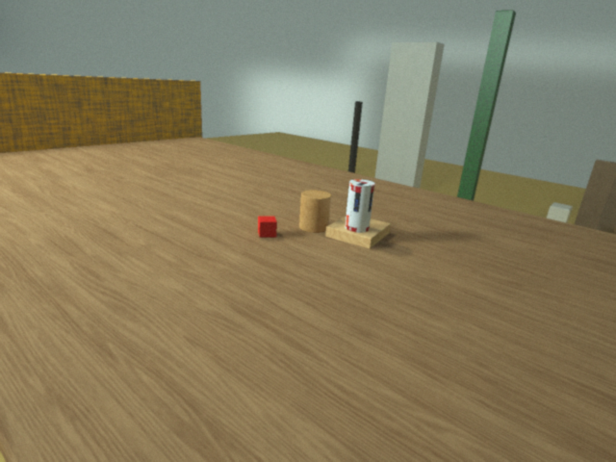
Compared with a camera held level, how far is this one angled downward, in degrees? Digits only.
21
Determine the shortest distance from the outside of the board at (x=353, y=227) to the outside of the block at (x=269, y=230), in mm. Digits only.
74
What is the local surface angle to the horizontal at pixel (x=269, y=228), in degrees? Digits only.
90
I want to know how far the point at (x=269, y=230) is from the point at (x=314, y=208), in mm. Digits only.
75
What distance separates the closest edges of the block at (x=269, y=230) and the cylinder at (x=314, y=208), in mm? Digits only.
43
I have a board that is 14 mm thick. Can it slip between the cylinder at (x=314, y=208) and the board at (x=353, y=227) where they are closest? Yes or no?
No
